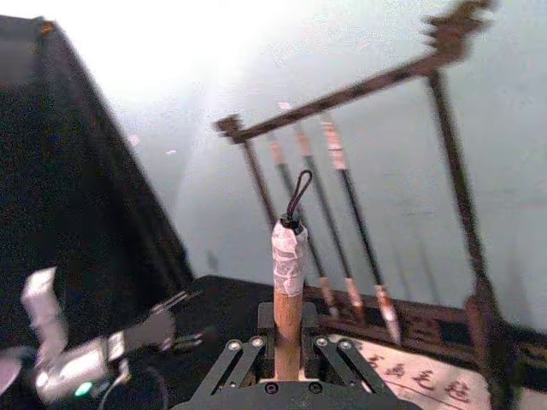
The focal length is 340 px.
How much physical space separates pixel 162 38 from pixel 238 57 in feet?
0.770

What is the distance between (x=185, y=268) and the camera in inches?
43.52

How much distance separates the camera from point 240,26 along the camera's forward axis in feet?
1.777

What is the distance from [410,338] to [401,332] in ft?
0.039

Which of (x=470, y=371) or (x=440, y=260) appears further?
(x=440, y=260)

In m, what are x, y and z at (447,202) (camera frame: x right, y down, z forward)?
(0.221, -0.003, 0.421)

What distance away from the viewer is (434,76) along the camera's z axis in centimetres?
26.1

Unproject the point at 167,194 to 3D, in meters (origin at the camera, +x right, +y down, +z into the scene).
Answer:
(-0.307, -0.033, 0.998)

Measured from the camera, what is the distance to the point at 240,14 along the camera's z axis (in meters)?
0.531

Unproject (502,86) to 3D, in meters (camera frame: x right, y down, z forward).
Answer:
(0.229, -0.118, 0.331)

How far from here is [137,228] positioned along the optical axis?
1036 mm

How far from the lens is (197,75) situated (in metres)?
0.673

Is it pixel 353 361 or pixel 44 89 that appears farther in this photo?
pixel 44 89

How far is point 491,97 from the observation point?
34.2cm

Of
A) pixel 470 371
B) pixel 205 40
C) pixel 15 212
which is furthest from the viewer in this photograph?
pixel 15 212

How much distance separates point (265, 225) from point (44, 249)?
61.2 centimetres

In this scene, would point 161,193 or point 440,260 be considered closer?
point 440,260

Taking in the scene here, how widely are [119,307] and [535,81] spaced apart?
3.472 ft

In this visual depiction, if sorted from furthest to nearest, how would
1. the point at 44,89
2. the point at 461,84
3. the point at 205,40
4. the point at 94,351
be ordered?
the point at 44,89 > the point at 205,40 > the point at 94,351 > the point at 461,84

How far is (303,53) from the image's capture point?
481 millimetres

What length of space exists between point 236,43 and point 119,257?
736 mm

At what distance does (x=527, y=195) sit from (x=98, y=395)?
58.7cm

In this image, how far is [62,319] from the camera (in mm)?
412
